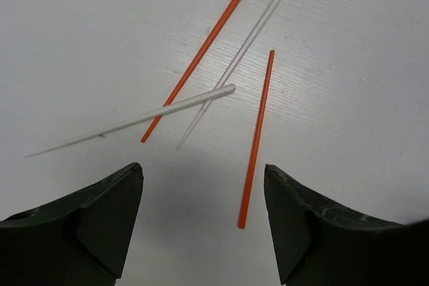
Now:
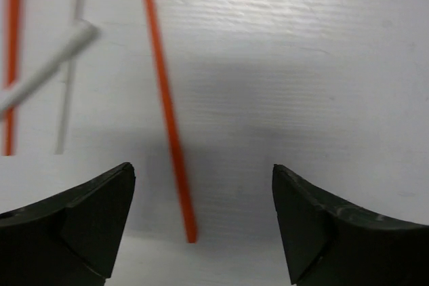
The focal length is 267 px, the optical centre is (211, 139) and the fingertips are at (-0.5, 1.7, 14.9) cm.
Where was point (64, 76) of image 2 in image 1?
[204, 107]
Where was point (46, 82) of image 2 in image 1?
[191, 107]
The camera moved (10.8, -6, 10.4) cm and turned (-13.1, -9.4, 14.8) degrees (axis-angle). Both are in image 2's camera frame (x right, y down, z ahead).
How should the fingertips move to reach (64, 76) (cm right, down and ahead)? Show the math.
In image 1: (204, 107)
Lens distortion: small
With the camera's turn undone = (204, 107) rotated by (13.1, 9.4, -14.8) degrees = (232, 40)
Shift in x = 232 − 64 = 168 px
Pixels from centre = 232 − 211 = 21 px
Depth = (focal length × move right − pixels from centre × move ahead) ÷ shift = (267 × 10.8 − 21 × 10.4) ÷ 168 = (2883.6 − 218.4) ÷ 168 = 2665.2 ÷ 168 = 15.9 cm
Right of the camera = (x − centre x) × depth ÷ focal length = (64 − 211) × 15.9 ÷ 267 = -8.8 cm
Down from the camera = (y − centre y) × depth ÷ focal length = (76 − 139) × 15.9 ÷ 267 = -3.8 cm
Offset = (right, down, depth) − fingertips = (-8.8, -3.8, 15.9) − (-0.5, 1.7, 14.9) = (-8.3, -5.5, 1.0) cm
Would closing now pinch that exact spot? no
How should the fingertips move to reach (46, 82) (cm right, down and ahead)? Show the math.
In image 1: (191, 107)
Lens distortion: small
With the camera's turn undone = (191, 107) rotated by (13.1, 9.4, -14.8) degrees = (219, 44)
Shift in x = 219 − 46 = 173 px
Pixels from centre = 219 − 211 = 8 px
Depth = (focal length × move right − pixels from centre × move ahead) ÷ shift = (267 × 10.8 − 8 × 10.4) ÷ 173 = (2883.6 − 83.2) ÷ 173 = 2800.4 ÷ 173 = 16.2 cm
Right of the camera = (x − centre x) × depth ÷ focal length = (46 − 211) × 16.2 ÷ 267 = -10.0 cm
Down from the camera = (y − centre y) × depth ÷ focal length = (82 − 139) × 16.2 ÷ 267 = -3.5 cm
Offset = (right, down, depth) − fingertips = (-10.0, -3.5, 16.2) − (-0.5, 1.7, 14.9) = (-9.5, -5.2, 1.3) cm
Would closing now pinch that exact spot? no
